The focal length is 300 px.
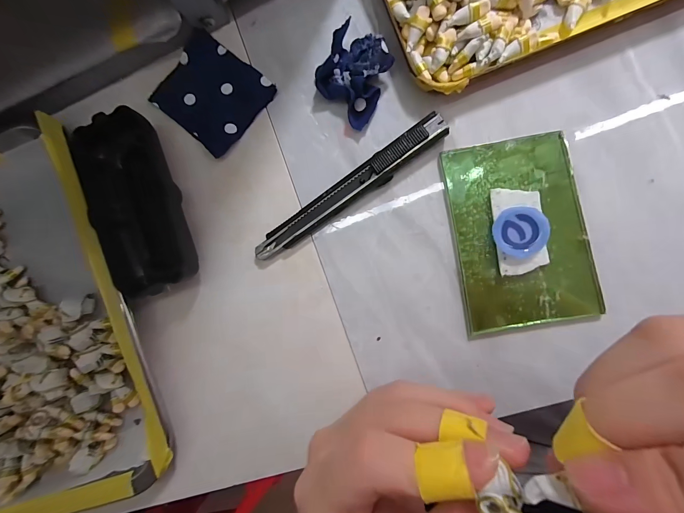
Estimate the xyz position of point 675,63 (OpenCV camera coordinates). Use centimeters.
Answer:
(17.4, -10.1, 15.9)

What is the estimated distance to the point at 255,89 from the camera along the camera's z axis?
0.641ft

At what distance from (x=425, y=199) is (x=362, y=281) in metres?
0.062

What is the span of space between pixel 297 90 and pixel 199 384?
0.670 ft

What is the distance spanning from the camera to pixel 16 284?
0.217 metres

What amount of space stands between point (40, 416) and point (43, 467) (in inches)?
2.34

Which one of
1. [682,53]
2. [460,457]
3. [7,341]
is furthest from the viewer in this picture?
[7,341]

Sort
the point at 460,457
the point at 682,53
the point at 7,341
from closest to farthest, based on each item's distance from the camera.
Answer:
1. the point at 460,457
2. the point at 682,53
3. the point at 7,341

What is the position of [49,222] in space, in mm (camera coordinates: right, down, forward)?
(-231, -27, 240)

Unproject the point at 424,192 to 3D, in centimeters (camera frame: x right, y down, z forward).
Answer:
(4.9, -3.8, 18.2)

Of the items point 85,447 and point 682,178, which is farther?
point 85,447

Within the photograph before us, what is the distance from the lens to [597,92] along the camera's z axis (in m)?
0.164

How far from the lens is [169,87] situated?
8.07 inches

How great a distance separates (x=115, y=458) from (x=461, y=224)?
10.98 inches

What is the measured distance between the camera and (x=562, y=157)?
165 mm

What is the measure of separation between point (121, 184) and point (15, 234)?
0.110 meters

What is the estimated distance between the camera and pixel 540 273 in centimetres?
16.7

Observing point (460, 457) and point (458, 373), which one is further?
point (458, 373)

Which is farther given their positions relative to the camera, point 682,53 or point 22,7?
point 22,7

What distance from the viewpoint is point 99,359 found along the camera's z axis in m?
0.208

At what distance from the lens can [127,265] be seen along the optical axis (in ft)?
0.642

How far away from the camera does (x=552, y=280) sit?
0.545 feet

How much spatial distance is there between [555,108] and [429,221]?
9.0cm
